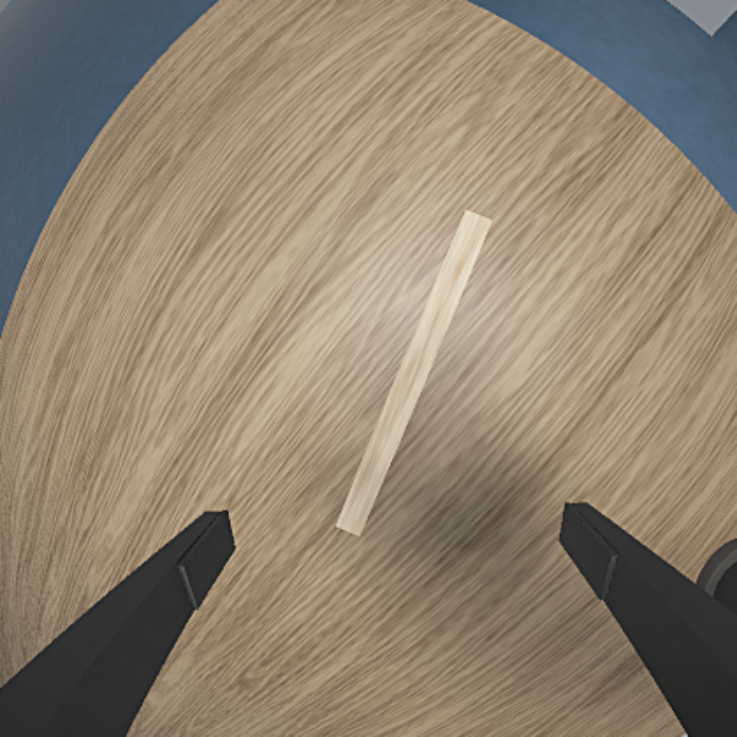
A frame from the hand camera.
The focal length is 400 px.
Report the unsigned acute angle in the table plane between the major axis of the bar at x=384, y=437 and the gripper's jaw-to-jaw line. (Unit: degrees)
about 67 deg

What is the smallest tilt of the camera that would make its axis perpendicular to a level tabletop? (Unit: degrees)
about 9 deg

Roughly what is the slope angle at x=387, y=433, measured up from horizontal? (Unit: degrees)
about 0 deg

